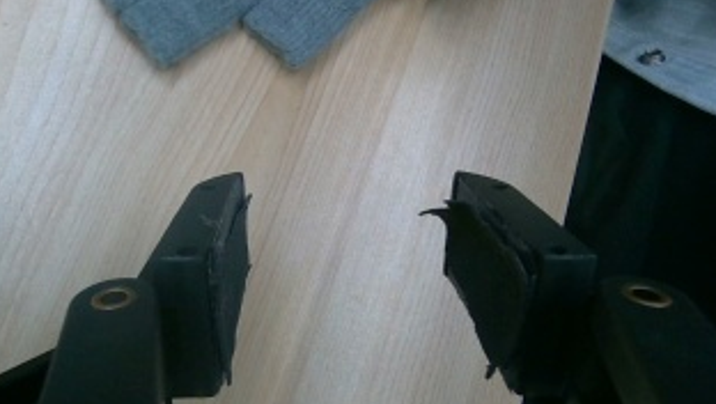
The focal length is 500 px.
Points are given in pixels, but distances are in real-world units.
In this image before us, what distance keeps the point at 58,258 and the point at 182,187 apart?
1.81 inches

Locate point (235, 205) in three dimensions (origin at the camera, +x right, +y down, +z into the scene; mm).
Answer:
(-25, 1, 100)

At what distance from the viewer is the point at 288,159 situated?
181 millimetres

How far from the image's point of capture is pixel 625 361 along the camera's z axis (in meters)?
0.07

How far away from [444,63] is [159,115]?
113 millimetres

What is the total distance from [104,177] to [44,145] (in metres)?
0.02

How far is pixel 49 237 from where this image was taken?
0.15 metres

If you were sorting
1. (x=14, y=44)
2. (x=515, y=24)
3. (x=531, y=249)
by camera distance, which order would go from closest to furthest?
(x=531, y=249), (x=14, y=44), (x=515, y=24)

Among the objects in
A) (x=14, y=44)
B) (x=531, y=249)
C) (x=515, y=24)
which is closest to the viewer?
(x=531, y=249)

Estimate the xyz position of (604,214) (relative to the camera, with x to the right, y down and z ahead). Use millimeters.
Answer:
(105, 6, 223)

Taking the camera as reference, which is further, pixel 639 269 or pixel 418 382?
pixel 639 269

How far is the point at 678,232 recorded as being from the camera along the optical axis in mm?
227

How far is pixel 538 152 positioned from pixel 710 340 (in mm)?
152

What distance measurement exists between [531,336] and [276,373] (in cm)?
10.7

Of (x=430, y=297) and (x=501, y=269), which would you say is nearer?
(x=501, y=269)

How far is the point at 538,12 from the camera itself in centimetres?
22.6

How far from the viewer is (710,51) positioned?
0.822 feet

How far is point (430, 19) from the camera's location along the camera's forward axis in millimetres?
210

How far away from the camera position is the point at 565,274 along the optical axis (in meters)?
0.08

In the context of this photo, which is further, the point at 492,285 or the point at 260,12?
the point at 260,12

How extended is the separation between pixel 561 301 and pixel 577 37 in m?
0.18

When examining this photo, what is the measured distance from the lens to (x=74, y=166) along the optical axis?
6.30 inches

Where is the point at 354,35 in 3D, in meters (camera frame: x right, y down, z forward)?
(-0.002, -0.065, 0.199)
